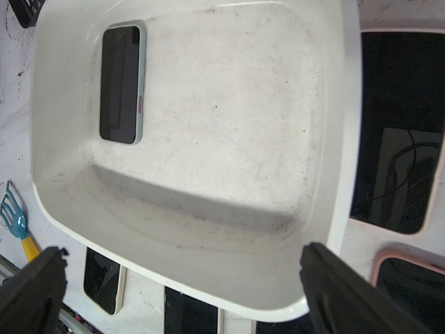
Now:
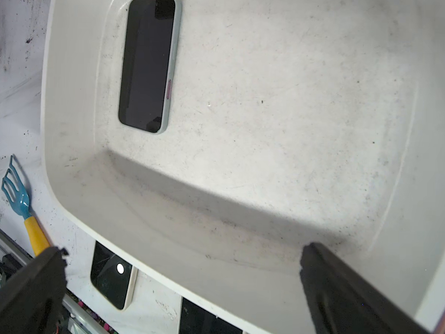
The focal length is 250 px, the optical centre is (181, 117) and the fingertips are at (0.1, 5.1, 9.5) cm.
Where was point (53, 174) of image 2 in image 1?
[42, 188]
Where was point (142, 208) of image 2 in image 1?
[124, 213]
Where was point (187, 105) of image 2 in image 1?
[157, 117]
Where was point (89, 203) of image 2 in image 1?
[76, 213]
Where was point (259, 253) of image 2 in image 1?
[224, 239]
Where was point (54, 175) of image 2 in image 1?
[43, 190]
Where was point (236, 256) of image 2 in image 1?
[203, 244]
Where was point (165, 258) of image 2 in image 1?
[145, 252]
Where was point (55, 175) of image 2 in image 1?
[44, 189]
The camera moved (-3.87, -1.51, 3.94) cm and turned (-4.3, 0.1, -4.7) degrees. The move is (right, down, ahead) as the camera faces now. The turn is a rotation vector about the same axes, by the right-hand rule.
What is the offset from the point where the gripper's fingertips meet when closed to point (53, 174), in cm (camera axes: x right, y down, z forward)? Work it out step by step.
Match in image 1: (42, 188)
Lens distortion: small, but non-square pixels can throw off triangulation
Depth ≈ 30.9 cm
Right of the camera ≈ -15.8 cm
Down from the camera ≈ 6.5 cm
From the fingertips = (right, down, depth) - fingertips = (-15.8, 6.5, 30.9) - (0.1, 5.1, 9.5) = (-15.9, 1.4, 21.4) cm
If I closed now, would that point be between the fingertips? no
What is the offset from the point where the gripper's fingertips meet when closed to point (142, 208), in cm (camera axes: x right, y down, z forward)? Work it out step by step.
Match in image 1: (124, 213)
Lens distortion: small
Corrected for the turn = (124, 213) rotated by (4.3, -0.1, 4.7) degrees = (118, 187)
Disparity in x = 118 - 142 = -24 px
Pixels from centre = 118 - 181 = -63 px
Depth = (focal length * move right - pixels from centre * move ahead) / disparity = (250 * (-3.87) - (-63) * 3.94) / (-24) = (-967.5 - (-248.22)) / (-24) = -719.28 / (-24) = 30.0 cm
Right of the camera ≈ -4.6 cm
Down from the camera ≈ 10.2 cm
From the fingertips = (right, down, depth) - fingertips = (-4.6, 10.2, 30.0) - (0.1, 5.1, 9.5) = (-4.7, 5.1, 20.5) cm
If I closed now, would that point be between the fingertips? no
